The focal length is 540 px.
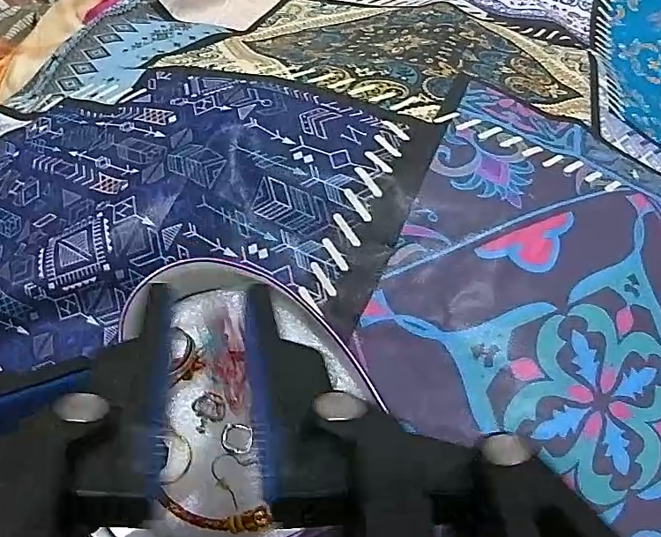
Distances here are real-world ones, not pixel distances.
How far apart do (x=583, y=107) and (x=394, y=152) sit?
0.411 feet

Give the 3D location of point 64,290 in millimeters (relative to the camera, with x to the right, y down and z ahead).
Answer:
(-102, 11, 194)

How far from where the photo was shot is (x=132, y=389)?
0.269 feet

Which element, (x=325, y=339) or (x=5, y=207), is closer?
(x=325, y=339)

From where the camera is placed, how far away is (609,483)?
158 mm

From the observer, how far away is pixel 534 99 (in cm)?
25.8

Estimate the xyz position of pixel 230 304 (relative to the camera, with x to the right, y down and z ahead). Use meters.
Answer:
(-0.033, 0.012, 0.178)

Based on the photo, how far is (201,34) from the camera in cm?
31.4

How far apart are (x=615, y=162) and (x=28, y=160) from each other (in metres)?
0.282

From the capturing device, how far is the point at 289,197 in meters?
0.207

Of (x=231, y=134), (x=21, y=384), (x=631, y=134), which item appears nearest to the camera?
(x=21, y=384)

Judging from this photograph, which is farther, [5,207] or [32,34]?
[32,34]

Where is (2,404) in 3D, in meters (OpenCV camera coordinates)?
(-0.079, 0.038, 0.117)

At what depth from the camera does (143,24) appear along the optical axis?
318mm

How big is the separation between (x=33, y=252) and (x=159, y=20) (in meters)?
0.213

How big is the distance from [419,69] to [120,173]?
0.493 feet

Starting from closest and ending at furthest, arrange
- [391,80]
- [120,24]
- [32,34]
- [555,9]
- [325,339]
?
[325,339] → [391,80] → [120,24] → [555,9] → [32,34]

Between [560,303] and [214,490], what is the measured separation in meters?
0.129

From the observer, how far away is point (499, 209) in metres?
0.197

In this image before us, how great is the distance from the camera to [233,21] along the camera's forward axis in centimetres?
36.4

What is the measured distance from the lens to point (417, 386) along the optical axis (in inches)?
7.17

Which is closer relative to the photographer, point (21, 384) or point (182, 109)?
point (21, 384)

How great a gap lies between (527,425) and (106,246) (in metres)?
0.166
